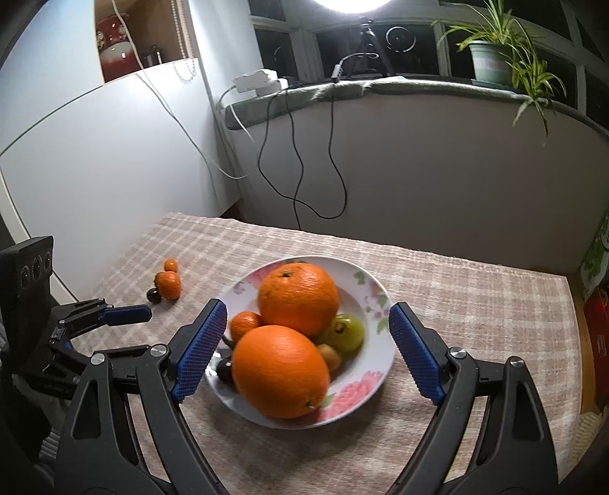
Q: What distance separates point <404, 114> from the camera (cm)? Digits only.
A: 40.8
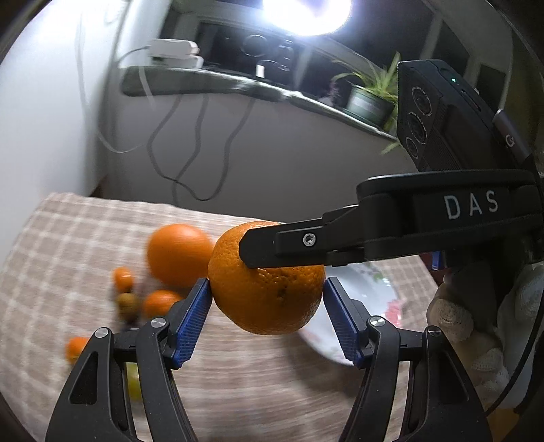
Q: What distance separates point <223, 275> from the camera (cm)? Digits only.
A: 10.3
